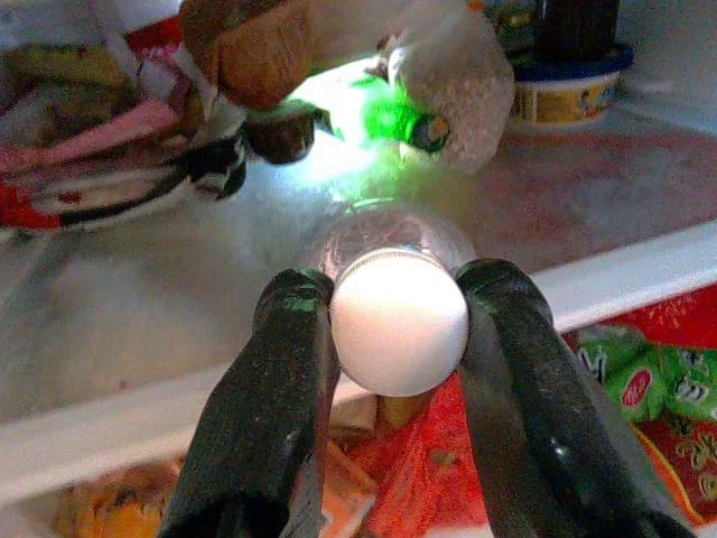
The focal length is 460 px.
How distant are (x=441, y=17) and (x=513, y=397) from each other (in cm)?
40.4

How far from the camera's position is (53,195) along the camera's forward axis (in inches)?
13.38

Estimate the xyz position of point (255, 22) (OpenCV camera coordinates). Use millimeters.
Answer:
(-80, -183, 342)

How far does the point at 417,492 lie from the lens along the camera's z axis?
1.035ft

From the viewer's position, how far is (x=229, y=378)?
0.07 metres

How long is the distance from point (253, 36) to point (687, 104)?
1.162ft

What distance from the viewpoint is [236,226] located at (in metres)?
0.34

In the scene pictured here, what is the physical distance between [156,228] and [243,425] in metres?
0.34

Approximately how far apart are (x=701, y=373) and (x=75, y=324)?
1.307ft

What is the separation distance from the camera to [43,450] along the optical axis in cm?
17.9

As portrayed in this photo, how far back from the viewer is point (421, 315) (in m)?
0.09

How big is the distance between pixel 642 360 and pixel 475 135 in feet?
0.67

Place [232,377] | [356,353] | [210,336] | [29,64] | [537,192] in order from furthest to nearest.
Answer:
[29,64] > [537,192] > [210,336] > [356,353] > [232,377]

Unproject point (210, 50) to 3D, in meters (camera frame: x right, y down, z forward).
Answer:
(-0.115, -0.162, 0.342)

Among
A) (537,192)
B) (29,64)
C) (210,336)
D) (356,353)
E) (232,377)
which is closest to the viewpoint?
(232,377)

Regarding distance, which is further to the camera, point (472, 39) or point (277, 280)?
point (472, 39)

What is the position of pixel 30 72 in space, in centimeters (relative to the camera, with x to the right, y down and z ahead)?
(-26.7, -15.7, 36.8)

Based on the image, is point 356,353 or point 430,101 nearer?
point 356,353

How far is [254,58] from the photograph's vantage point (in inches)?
13.69

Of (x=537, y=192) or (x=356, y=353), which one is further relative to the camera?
(x=537, y=192)

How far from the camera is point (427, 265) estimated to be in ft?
0.29

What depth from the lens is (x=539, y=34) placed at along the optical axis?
0.42m

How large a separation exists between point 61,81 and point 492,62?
1.142ft
